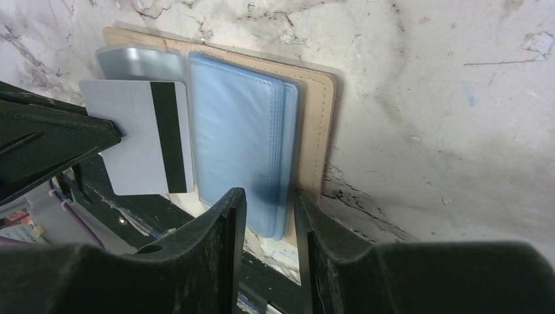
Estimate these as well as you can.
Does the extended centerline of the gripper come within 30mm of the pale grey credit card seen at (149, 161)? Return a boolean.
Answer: False
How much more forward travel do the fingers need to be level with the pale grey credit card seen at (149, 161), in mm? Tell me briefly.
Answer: Around 34mm forward.
